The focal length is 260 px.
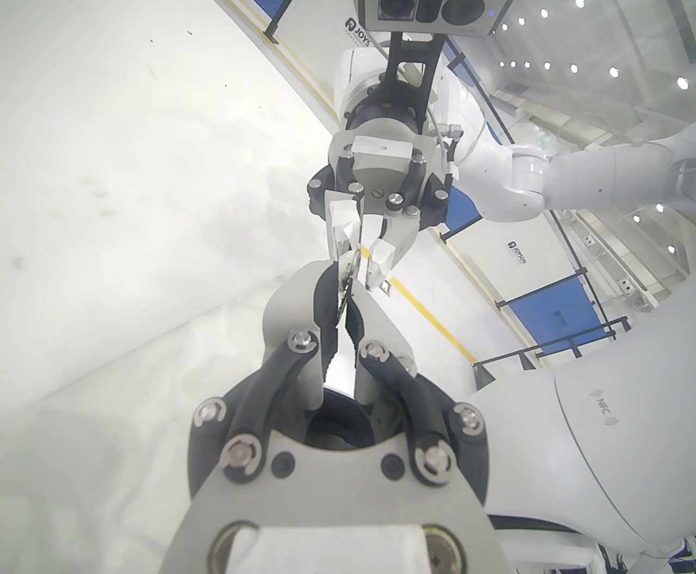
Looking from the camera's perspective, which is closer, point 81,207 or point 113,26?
point 81,207

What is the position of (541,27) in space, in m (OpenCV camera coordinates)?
(3.445, -4.371, 3.852)

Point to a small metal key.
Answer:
[349, 269]

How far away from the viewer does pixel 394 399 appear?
0.252 feet

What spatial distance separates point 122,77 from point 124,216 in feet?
0.576

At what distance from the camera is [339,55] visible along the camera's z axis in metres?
2.355

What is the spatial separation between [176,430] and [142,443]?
0.020m

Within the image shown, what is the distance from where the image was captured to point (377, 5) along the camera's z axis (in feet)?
0.362

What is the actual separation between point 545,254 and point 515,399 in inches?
146.22

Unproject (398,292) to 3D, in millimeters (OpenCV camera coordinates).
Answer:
(474, 45, 2017)

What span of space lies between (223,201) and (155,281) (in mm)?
120

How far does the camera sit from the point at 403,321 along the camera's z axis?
1.862 meters

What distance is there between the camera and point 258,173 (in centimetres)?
33.8

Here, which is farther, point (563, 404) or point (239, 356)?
point (563, 404)

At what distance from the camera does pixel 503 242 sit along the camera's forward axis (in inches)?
127.21

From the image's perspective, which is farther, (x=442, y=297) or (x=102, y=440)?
(x=442, y=297)

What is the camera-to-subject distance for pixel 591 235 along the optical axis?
377.3 cm

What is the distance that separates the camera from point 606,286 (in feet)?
12.305
